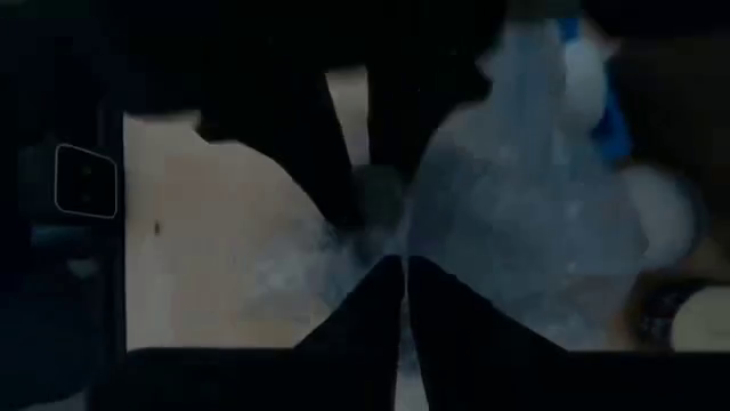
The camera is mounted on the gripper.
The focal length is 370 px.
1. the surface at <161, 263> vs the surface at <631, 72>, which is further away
The surface at <161, 263>
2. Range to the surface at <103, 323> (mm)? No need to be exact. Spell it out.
Two hundred forty-seven millimetres
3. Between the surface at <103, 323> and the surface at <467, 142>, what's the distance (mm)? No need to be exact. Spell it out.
Two hundred sixty-three millimetres
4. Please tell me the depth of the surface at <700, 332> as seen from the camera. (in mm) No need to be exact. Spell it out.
One hundred eighty-six millimetres
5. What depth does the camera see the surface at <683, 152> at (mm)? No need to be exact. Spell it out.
Two hundred eleven millimetres
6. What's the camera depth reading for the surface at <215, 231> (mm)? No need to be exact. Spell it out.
Two hundred fifty-two millimetres
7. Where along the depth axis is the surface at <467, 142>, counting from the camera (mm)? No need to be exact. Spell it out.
One hundred ninety-seven millimetres
